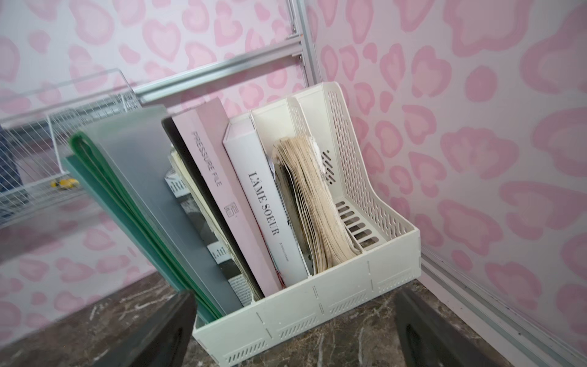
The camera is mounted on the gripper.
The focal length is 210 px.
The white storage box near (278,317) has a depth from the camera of 28.0 cm.
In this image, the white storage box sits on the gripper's left.
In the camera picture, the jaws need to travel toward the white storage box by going down.
